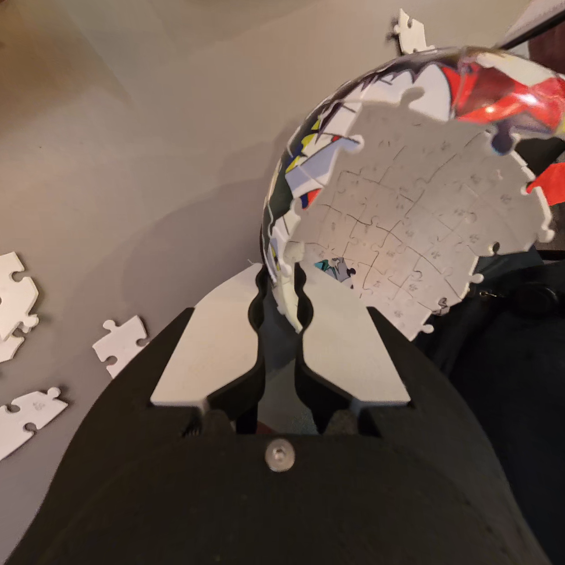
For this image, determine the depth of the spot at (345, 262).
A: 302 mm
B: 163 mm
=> B
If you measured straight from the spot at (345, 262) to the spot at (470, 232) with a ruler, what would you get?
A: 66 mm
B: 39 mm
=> A
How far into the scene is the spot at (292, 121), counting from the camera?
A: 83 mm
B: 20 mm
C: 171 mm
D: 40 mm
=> C
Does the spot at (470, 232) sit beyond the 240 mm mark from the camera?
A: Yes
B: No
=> B
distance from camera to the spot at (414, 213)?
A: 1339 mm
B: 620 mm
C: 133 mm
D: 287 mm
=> C
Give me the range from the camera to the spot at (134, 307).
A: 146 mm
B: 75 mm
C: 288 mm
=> A
